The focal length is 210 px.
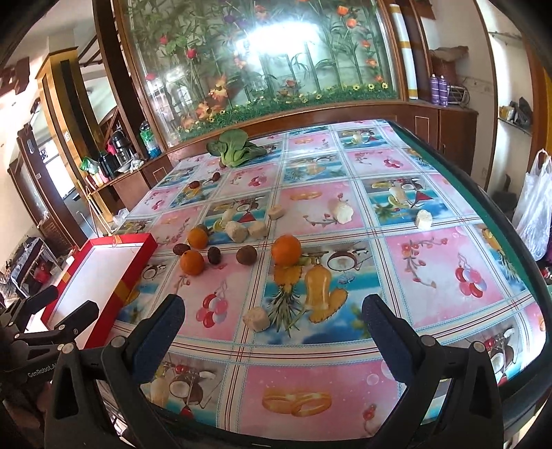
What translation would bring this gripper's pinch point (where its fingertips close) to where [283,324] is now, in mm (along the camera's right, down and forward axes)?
(8, 49, 59)

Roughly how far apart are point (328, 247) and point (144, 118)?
183.3 centimetres

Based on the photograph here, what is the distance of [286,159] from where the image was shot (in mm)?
504

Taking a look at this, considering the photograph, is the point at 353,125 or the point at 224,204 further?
the point at 353,125

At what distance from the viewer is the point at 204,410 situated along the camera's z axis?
129mm

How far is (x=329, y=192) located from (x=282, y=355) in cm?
26.4

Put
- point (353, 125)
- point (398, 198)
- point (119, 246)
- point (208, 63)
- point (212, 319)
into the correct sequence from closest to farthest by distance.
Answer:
point (212, 319), point (398, 198), point (119, 246), point (353, 125), point (208, 63)

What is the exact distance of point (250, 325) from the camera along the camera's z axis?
0.619ft

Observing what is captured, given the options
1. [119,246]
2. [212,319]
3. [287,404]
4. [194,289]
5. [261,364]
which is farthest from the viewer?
[119,246]

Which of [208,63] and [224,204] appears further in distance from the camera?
[208,63]

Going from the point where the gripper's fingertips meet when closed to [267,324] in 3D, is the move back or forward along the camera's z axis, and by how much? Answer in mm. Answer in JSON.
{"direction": "forward", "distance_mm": 58}

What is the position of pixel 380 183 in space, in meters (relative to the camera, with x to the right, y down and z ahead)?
(0.182, -0.085, 0.326)

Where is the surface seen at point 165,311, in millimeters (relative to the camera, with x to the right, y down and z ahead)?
(-50, 36, 85)

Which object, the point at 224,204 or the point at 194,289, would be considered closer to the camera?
the point at 194,289

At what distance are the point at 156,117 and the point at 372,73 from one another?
1.587 meters

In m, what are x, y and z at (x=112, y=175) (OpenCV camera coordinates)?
(-1.377, -0.491, 1.378)

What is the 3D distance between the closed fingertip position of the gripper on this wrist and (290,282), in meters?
0.101

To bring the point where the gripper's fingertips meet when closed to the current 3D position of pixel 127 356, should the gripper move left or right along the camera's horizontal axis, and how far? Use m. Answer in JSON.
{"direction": "left", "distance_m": 0.054}

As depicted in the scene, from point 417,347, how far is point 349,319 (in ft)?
0.401

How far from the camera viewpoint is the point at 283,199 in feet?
1.171

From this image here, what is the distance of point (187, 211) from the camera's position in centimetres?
42.6

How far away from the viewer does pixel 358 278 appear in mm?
206

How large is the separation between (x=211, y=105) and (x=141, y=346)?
153.4cm

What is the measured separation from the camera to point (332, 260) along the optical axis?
0.235 m

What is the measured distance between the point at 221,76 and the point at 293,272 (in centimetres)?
144.6

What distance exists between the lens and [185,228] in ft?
1.230

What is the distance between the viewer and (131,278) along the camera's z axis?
28.2cm
